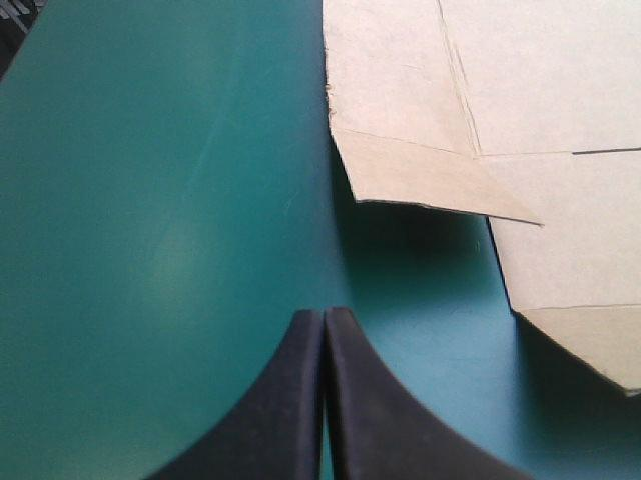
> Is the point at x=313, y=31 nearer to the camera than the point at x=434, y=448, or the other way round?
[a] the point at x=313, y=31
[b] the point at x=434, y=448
b
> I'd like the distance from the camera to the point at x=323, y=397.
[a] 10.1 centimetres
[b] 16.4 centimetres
a
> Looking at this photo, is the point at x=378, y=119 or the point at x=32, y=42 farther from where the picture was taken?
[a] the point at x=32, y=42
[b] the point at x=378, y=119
a
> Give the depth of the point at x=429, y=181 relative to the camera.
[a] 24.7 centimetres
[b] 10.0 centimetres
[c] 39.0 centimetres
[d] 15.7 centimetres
a
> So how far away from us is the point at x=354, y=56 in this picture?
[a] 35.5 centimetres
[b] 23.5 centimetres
a
